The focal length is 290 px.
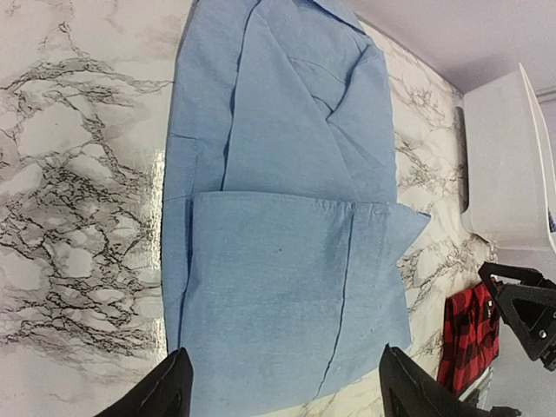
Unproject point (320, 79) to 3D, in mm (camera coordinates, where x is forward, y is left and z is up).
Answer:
(289, -39, 144)

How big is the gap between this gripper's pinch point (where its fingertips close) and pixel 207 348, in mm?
143

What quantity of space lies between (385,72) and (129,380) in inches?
17.39

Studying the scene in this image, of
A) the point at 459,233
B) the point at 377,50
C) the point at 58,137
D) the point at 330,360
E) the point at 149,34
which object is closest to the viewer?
the point at 58,137

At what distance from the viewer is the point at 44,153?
0.16 meters

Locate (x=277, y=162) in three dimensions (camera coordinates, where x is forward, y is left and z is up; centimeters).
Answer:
(25.0, 0.5, 4.5)

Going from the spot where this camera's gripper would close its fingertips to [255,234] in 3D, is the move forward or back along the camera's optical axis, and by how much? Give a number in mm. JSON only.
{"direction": "forward", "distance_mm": 140}

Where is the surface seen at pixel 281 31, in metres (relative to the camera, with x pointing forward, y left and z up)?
(0.267, 0.002, 0.191)

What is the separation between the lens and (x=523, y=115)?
14.43 inches

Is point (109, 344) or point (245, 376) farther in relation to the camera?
point (245, 376)

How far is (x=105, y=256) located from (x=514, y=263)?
2.753 feet

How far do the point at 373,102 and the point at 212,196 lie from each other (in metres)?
0.24

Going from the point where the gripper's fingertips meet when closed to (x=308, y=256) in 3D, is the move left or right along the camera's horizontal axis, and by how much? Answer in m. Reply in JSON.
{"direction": "right", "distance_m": 0.021}

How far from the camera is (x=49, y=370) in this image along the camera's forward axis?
144mm

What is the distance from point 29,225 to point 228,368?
189 mm

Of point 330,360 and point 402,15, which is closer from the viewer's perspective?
point 330,360

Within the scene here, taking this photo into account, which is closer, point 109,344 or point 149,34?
point 109,344

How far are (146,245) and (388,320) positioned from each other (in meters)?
0.27

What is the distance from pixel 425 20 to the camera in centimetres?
37.1

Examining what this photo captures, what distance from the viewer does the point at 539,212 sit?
32.7 centimetres

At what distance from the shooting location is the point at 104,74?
0.18 metres

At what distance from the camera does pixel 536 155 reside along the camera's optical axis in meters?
0.34

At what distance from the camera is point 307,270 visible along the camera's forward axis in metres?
0.26

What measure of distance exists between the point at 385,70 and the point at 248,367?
385mm

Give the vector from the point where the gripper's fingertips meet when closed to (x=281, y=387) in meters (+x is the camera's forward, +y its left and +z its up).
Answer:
(0.147, 0.003, -0.107)

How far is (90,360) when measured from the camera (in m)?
0.16

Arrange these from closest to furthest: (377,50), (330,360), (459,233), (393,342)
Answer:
(330,360) < (393,342) < (377,50) < (459,233)
